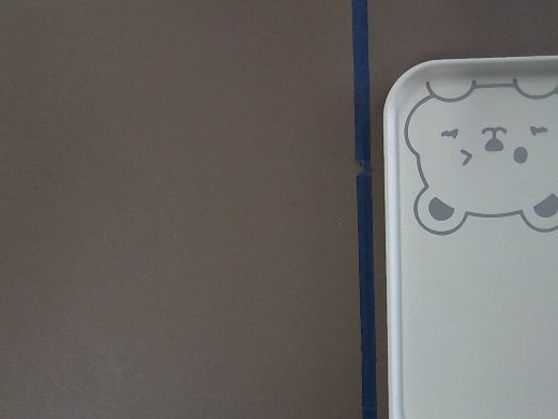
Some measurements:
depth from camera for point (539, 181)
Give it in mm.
Roughly 315 millimetres.
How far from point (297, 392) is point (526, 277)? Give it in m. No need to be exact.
Best guess: 0.17 metres.
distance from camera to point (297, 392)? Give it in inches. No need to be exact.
Maybe 14 inches.
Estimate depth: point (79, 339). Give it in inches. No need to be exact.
14 inches, roughly.
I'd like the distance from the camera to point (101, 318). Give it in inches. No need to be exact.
Maybe 14 inches.
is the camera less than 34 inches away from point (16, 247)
Yes.
